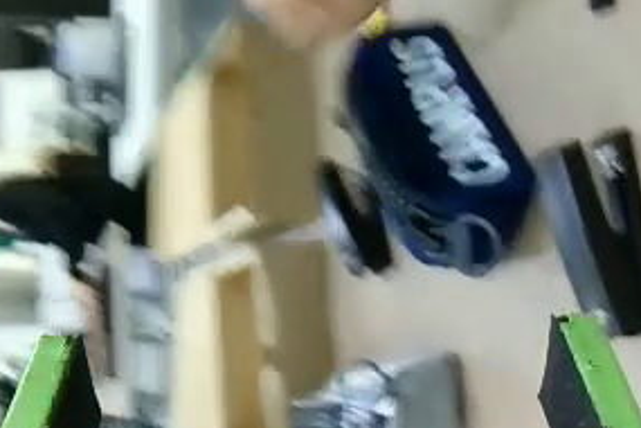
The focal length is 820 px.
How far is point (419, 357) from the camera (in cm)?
68.3
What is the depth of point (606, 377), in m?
0.114
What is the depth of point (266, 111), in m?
0.899
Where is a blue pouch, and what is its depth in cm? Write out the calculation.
Pixel: (444, 163)
Edges: (373, 186), (500, 113)
Apparent size = √((500 − 373)² + (186 − 113)²) = 146 px
Physical size ≈ 10.7 cm
Distance = focal length × physical size / apparent size = 820 × 10.7 / 146 = 60.1 cm
